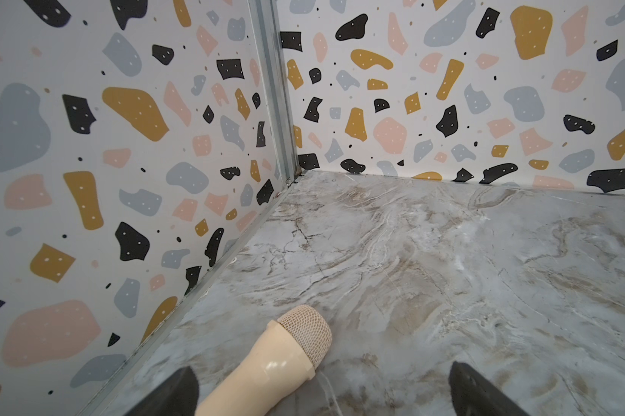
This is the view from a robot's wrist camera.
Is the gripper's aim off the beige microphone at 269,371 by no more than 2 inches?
No.

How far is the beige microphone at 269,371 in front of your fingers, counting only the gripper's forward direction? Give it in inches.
~1.9 inches.

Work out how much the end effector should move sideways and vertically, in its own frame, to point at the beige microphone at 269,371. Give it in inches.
1.5 inches to the left, then 2.5 inches down.

